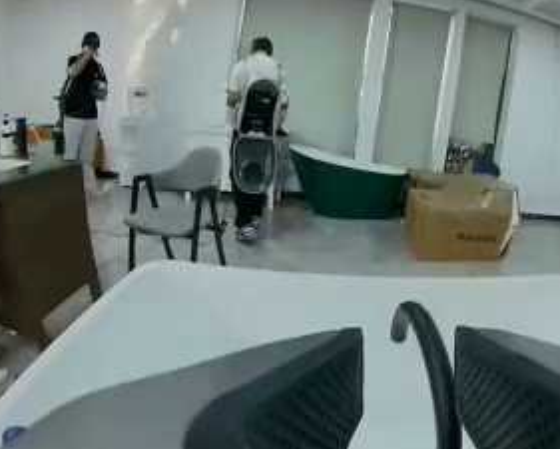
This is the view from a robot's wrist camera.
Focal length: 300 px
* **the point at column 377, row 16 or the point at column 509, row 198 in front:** The point at column 509, row 198
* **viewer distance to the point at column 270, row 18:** 3.39 m
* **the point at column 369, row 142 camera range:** 3.46 m
